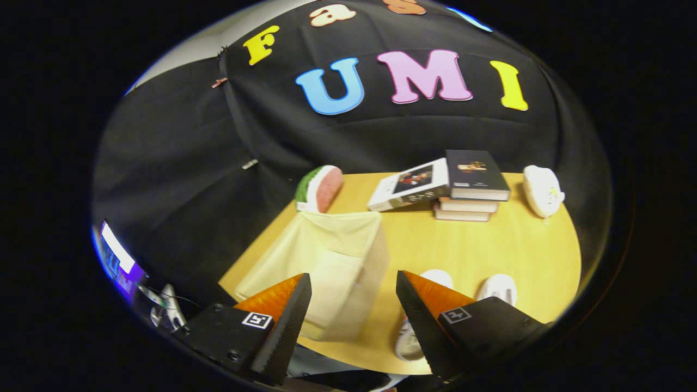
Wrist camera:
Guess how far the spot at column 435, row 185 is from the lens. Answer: 427 millimeters from the camera.
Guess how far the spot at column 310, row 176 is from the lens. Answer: 664 millimeters from the camera.
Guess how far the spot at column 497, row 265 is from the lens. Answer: 283 millimeters from the camera.
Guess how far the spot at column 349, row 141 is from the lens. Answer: 818 millimeters from the camera.
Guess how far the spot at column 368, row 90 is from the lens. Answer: 618 millimeters from the camera.
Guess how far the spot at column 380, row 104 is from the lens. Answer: 653 millimeters from the camera.
